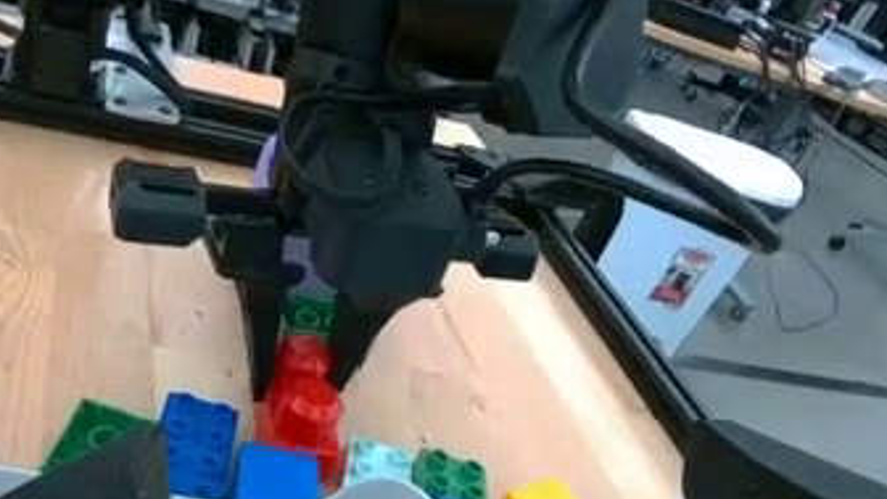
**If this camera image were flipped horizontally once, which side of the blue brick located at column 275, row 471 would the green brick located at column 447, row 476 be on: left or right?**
Left.

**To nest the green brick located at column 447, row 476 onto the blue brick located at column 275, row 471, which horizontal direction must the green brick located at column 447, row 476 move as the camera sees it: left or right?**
Left.

